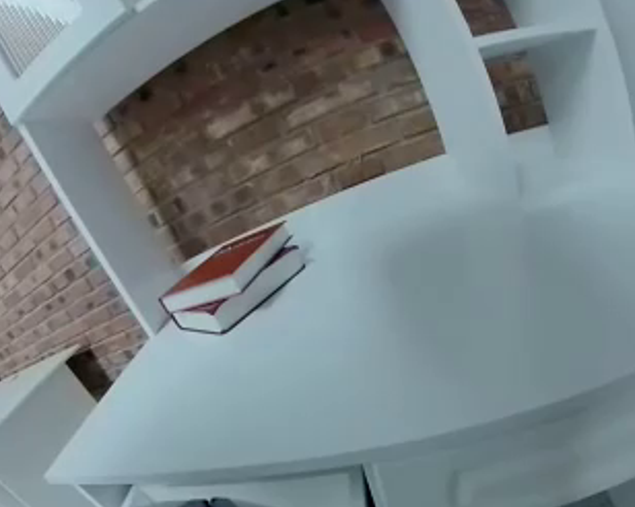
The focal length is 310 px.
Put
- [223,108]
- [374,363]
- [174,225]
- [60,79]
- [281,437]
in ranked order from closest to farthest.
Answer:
[281,437]
[374,363]
[60,79]
[223,108]
[174,225]

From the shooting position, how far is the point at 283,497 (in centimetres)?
30.4

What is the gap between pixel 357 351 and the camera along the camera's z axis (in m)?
0.30

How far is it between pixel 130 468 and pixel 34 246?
96.4cm

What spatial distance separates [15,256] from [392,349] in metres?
1.20

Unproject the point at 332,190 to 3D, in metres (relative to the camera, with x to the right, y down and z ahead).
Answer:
(0.038, -0.149, 0.786)

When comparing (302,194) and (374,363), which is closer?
(374,363)

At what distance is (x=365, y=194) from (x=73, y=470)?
2.353ft

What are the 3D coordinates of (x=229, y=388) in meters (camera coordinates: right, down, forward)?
(-0.089, 0.143, 0.301)

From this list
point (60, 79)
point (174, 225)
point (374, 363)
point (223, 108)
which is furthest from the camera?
point (174, 225)

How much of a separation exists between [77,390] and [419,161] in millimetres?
1229

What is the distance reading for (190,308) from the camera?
18.33 inches

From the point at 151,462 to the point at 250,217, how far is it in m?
0.65

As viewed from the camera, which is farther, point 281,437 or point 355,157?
point 355,157

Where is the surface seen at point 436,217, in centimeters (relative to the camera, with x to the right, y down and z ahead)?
(20.4, -6.6, 57.0)

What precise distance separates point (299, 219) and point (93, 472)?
2.070 feet

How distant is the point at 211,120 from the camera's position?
2.367 ft

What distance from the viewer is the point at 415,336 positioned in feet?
0.95

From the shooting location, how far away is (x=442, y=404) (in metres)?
0.21

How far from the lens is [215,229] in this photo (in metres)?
0.80

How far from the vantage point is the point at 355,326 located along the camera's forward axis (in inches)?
13.37

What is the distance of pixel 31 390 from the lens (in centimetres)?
59.7

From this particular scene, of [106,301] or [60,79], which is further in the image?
[106,301]
